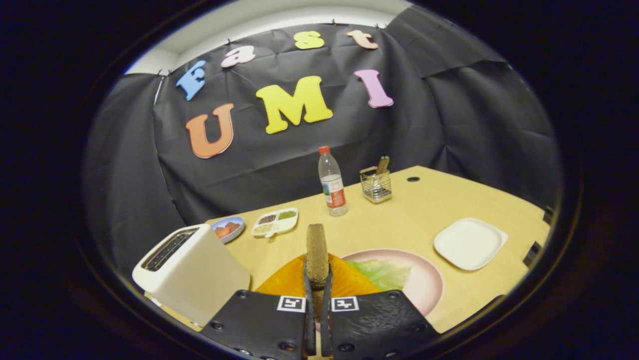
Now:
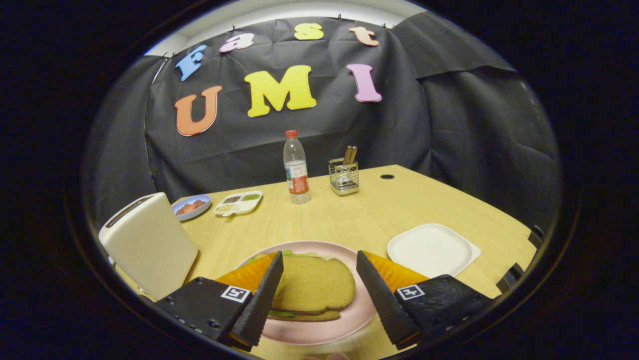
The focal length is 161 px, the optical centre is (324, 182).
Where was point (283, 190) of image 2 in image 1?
[317, 205]
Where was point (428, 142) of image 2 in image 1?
[441, 139]
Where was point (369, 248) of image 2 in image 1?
[417, 248]
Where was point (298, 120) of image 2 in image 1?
[317, 132]
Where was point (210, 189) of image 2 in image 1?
[237, 209]
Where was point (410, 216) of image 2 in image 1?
[445, 214]
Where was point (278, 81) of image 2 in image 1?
[291, 94]
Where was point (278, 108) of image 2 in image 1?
[296, 122]
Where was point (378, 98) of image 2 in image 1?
[390, 102]
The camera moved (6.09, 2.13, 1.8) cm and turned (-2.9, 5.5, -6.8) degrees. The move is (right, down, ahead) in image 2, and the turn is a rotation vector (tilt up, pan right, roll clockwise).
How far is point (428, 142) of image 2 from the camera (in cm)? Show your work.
In image 1: (441, 139)
Lens distortion: too large to triangulate
Depth ≈ 85.7 cm
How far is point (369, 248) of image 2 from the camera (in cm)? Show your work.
In image 1: (417, 248)
Lens distortion: too large to triangulate
Depth ≈ 25.1 cm
